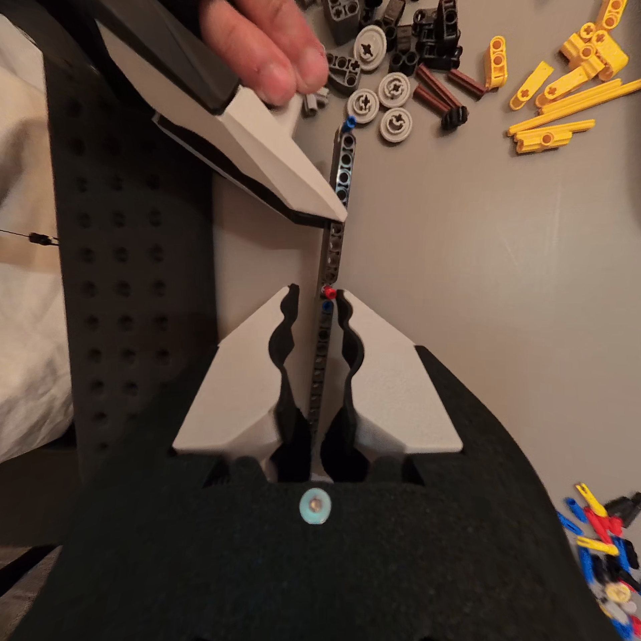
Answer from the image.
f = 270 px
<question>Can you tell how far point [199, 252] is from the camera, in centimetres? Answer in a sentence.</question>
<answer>The depth of point [199, 252] is 17.0 cm.</answer>
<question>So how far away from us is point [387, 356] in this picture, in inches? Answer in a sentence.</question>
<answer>From the viewpoint of this photo, point [387, 356] is 3.5 in away.</answer>
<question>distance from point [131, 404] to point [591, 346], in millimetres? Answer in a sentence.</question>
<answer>Point [591, 346] lies at a distance from point [131, 404] of about 290 mm.</answer>
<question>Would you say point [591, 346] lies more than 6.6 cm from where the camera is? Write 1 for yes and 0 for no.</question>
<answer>1</answer>
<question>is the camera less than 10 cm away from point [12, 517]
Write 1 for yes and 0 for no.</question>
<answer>0</answer>
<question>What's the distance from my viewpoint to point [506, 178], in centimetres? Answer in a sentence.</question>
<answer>Relative to the camera, point [506, 178] sits at a depth of 15.9 cm.</answer>
